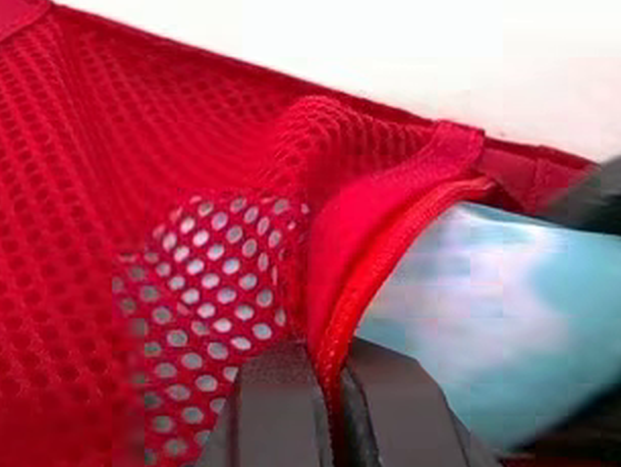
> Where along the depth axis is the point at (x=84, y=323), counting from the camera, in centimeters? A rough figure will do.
roughly 11 centimeters
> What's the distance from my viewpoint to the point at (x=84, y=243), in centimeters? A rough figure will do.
roughly 13 centimeters
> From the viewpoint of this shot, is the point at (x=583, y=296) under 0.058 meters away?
nope
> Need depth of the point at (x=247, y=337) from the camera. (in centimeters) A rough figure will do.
roughly 11 centimeters
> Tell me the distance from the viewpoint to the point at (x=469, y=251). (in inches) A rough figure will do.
roughly 4 inches
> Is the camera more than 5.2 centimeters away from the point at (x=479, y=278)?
yep
